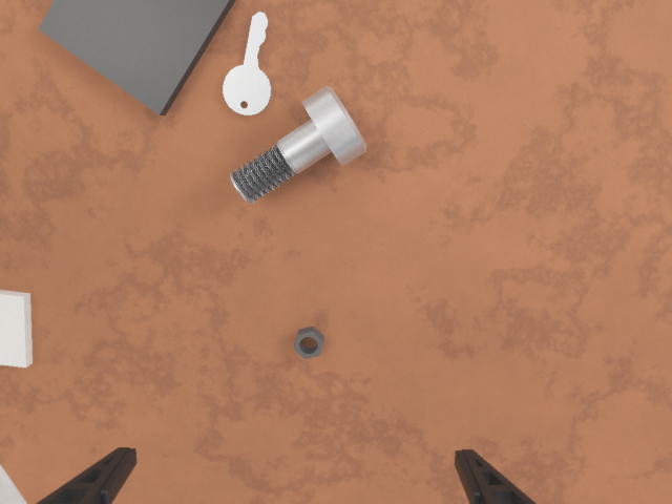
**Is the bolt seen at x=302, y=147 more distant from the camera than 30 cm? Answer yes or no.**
no

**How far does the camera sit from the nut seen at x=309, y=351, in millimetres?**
approx. 285 mm

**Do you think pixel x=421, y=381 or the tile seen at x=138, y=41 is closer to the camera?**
the tile seen at x=138, y=41

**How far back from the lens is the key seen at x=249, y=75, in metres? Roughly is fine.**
approx. 0.25 m

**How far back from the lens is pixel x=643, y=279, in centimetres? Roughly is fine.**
approx. 28 cm

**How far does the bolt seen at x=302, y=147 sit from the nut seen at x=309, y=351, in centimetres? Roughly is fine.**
approx. 12 cm

